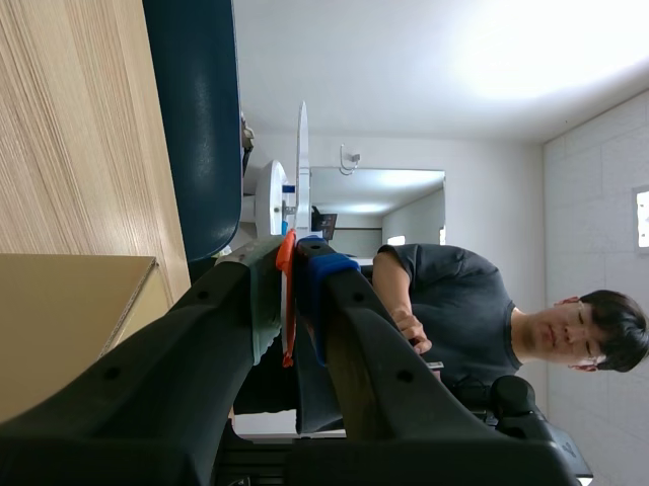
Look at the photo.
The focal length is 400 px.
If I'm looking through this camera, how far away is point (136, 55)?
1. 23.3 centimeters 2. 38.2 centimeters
2.
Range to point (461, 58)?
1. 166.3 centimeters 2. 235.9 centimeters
1.
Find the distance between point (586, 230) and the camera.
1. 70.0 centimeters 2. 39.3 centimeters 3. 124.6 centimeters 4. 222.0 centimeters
4.
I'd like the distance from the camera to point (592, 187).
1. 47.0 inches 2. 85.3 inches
2.
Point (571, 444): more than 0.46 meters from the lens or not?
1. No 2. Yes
2.
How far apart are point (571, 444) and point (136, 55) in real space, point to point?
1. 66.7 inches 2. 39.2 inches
2.
